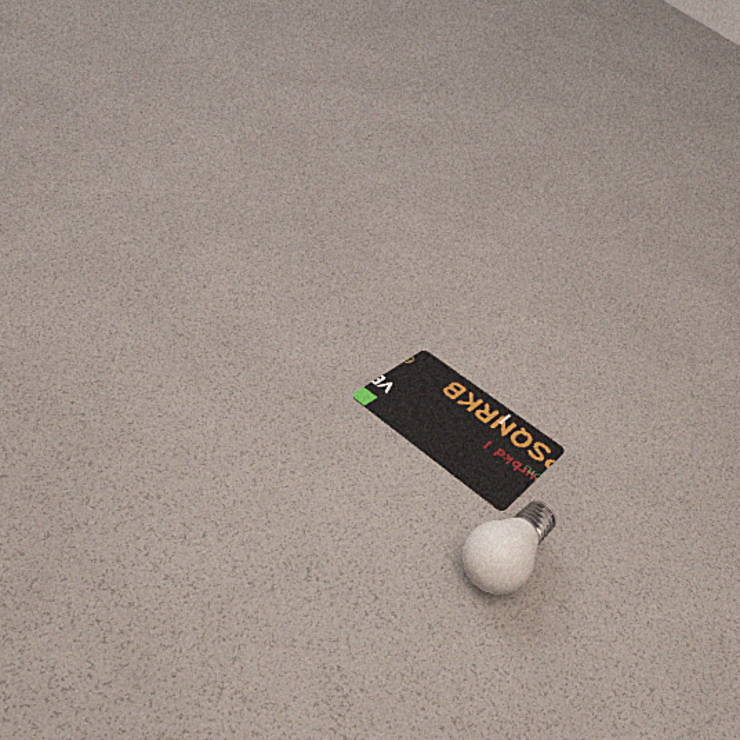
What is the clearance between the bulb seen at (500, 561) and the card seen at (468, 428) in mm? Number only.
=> 13
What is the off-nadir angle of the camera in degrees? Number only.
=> 49
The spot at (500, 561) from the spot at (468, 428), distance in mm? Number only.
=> 88
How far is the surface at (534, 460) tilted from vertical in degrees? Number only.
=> 90
